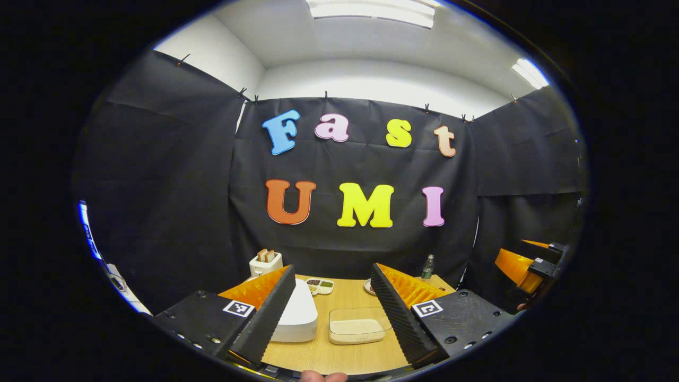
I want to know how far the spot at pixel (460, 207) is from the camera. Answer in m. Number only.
0.862
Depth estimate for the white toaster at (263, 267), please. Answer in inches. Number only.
25.3
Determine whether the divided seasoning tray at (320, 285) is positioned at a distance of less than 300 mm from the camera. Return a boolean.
False
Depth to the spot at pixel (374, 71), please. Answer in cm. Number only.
108.6
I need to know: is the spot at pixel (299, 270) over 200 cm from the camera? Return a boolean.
False
